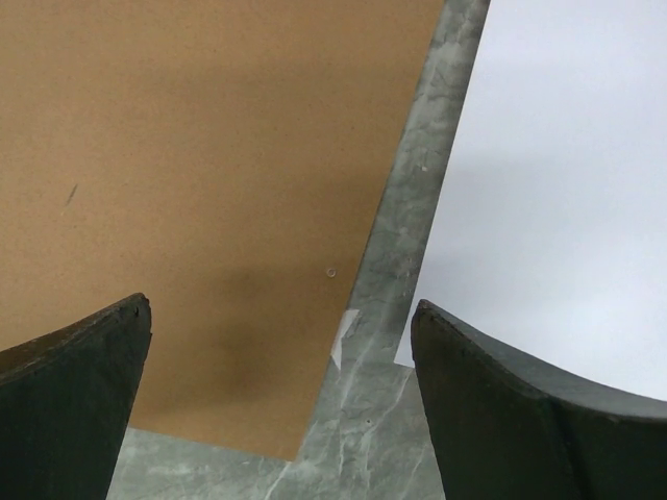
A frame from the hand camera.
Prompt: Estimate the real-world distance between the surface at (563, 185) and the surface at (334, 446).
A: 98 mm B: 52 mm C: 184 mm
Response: C

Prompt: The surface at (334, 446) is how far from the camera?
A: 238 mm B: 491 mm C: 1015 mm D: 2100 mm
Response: A

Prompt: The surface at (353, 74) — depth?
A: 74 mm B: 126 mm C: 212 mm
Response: C

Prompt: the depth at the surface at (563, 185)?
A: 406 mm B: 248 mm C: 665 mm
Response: B

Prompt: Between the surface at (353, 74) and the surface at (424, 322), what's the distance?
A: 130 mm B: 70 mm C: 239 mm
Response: A

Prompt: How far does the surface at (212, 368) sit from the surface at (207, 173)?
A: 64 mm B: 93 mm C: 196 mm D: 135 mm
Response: B

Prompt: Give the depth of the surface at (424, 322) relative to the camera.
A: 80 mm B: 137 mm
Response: B

